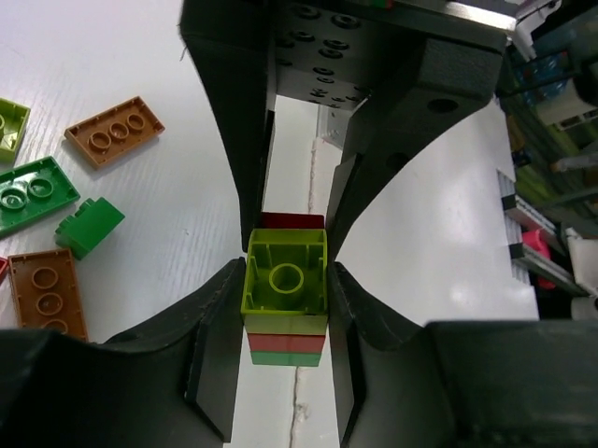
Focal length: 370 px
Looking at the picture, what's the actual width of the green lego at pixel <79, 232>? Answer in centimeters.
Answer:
roughly 2.4 cm
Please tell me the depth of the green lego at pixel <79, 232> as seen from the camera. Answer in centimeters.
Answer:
roughly 21.8 cm
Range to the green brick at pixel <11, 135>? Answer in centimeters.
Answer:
roughly 22.1 cm
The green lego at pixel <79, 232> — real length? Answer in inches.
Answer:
roughly 1.5 in
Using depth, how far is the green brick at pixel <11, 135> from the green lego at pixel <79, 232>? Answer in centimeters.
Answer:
roughly 7.3 cm
